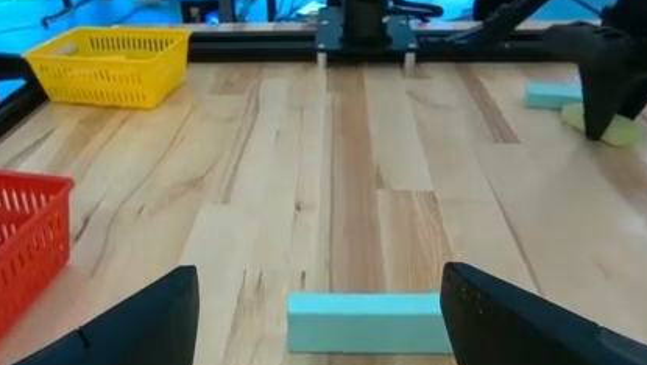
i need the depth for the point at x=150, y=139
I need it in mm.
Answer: Somewhere near 467 mm.
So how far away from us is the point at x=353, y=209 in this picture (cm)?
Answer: The camera is 37.5 cm from the point at x=353, y=209.
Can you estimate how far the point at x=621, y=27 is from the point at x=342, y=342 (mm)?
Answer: They're about 347 mm apart.
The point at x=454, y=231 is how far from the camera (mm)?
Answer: Roughly 356 mm from the viewpoint.
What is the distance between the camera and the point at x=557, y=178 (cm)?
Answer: I'd estimate 41.7 cm.
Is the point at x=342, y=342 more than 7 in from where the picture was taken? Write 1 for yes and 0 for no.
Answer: 1
